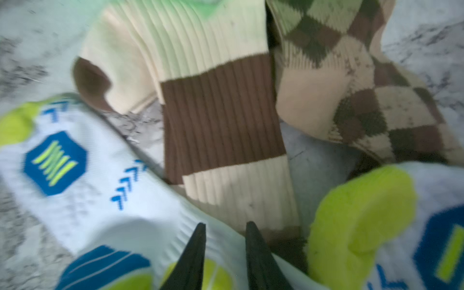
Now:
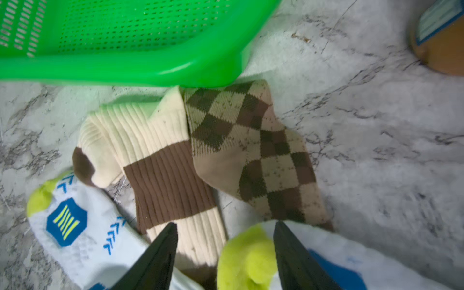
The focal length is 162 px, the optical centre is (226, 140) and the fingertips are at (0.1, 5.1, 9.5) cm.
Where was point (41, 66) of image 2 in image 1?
out of view
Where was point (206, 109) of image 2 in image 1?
[304, 8]
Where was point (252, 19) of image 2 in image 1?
out of view
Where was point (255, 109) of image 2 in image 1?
[373, 21]
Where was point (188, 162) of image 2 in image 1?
[257, 87]
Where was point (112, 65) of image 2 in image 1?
out of view
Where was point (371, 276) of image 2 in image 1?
out of view
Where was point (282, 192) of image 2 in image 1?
[413, 130]
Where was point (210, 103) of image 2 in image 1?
[309, 1]
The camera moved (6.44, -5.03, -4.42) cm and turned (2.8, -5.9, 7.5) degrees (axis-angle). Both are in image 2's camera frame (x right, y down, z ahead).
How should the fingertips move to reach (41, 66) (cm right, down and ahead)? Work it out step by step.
Same point in image 1: out of view, so can't triangulate
Depth by eye ≈ 14.5 cm
Right of the camera ≈ -16.6 cm
Down from the camera ≈ -6.2 cm
From the fingertips = (right, down, depth) - fingertips = (-16.6, -6.2, 14.5) - (0.1, 5.1, 9.5) = (-16.7, -11.3, 5.0) cm
Between the fingers? no
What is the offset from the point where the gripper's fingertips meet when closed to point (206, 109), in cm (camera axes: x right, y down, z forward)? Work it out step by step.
Same point in image 1: (304, 8)
Lens distortion: small
Without the rotation = (304, 8) rotated by (-2.8, 5.9, -7.5) degrees = (304, 4)
Disparity in y = 4 - 109 = -105 px
Pixels from centre = 4 - 140 = -136 px
Depth = (focal length * move down - pixels from centre * move ahead) / disparity = (162 * (-5.03) - (-136) * (-4.42)) / (-105) = (-814.86 - 601.12) / (-105) = -1415.98 / (-105) = 13.5 cm
Right of the camera ≈ -1.6 cm
Down from the camera ≈ -2.4 cm
From the fingertips = (right, down, depth) - fingertips = (-1.6, -2.4, 13.5) - (0.1, 5.1, 9.5) = (-1.7, -7.5, 4.0) cm
Between the fingers? no
